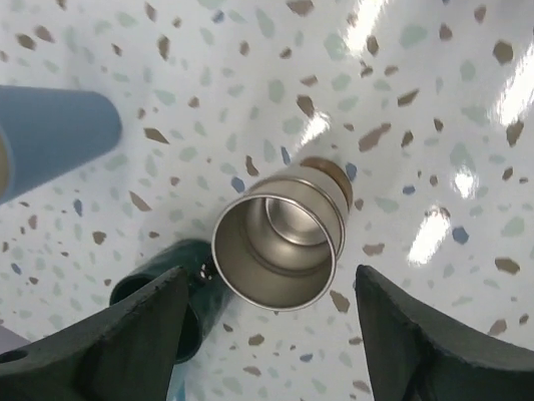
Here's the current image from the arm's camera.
Query: Suppose the dark teal mug located at <210, 296> stays put and the light blue tumbler located at <30, 135> gets nudged away from it. Seen from the camera, does the light blue tumbler located at <30, 135> slide left or right?
Result: left
Query: Would choosing the dark teal mug located at <210, 296> be an error if the request was for whichever of the dark teal mug located at <210, 296> and the light blue tumbler located at <30, 135> is further left in the image?
Result: yes
